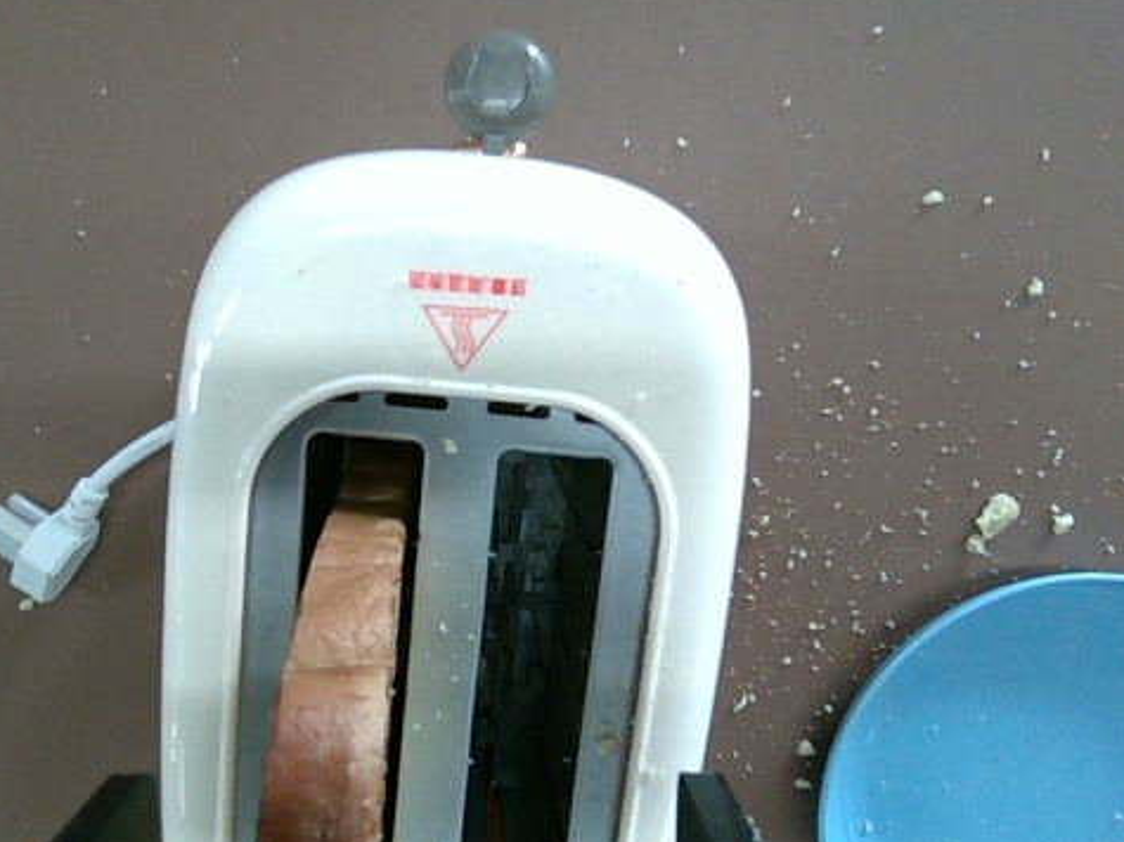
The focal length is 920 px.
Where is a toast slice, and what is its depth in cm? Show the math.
Position in the image: (332, 748)
Endpoints: (271, 750), (387, 759)
Span in pixels = sqrt((387 - 271)**2 + (759 - 750)**2) = 116 px
Actual span ~ 1.8 cm
Depth = focal length * actual span / span in pixels = 920 * 1.8 / 116 = 14.3 cm
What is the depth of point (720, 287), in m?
0.194
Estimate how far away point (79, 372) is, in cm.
34.8
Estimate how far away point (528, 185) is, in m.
0.188
